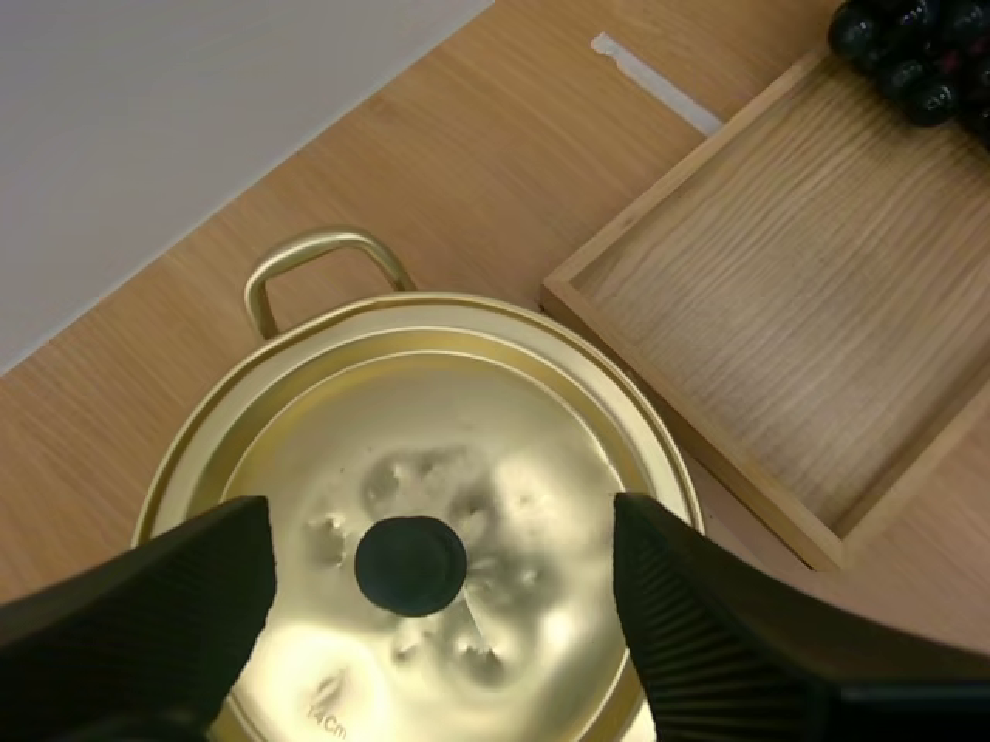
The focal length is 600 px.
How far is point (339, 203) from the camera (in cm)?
29.7
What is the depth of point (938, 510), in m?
0.24
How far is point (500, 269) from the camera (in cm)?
28.3
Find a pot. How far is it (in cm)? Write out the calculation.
Position in the image: (455, 410)
Opposite edges: (152, 485), (690, 485)
Span in pixels = 690 − 152 = 538 px
True span ≈ 16.1 cm
Depth = focal length × true span ÷ span in pixels = 600 × 16.1 ÷ 538 = 18.0 cm
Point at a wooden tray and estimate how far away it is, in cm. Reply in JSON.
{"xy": [792, 289], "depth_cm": 26.6}
